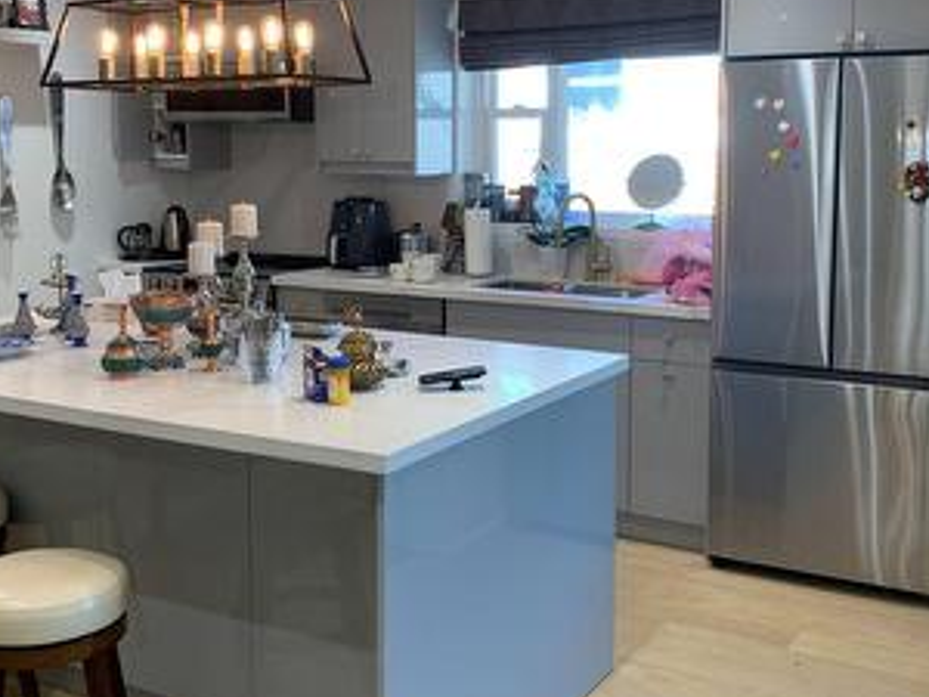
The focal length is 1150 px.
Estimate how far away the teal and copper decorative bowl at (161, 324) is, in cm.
320.5
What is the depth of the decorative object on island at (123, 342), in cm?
289.5
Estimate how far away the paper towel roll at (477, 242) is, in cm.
506.6
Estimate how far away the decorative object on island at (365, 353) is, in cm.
278.6
